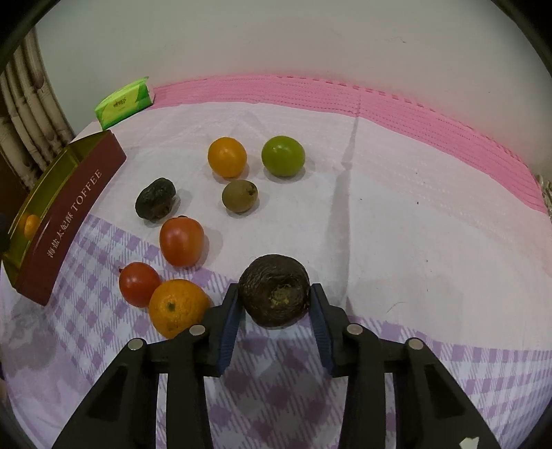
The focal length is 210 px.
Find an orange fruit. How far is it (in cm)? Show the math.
Position in the image: (227, 156)
Edge pixels: (215, 174), (239, 141)
Apparent span = √((239 − 215)² + (174 − 141)²) = 41 px
Real span ≈ 3.5 cm
Depth = focal length × real span / apparent span = 210 × 3.5 / 41 = 17.9 cm
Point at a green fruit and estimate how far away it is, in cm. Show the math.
Position in the image: (283, 156)
Edge pixels: (261, 155), (305, 158)
Apparent span = √((305 − 261)² + (158 − 155)²) = 44 px
Real span ≈ 3.6 cm
Depth = focal length × real span / apparent span = 210 × 3.6 / 44 = 17.2 cm
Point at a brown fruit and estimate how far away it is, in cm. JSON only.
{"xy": [240, 196], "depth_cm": 15.0}
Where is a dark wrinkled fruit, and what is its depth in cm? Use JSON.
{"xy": [274, 294], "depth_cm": 10.8}
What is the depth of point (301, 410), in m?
0.09
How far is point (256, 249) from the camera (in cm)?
14.7
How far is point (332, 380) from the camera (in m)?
0.10
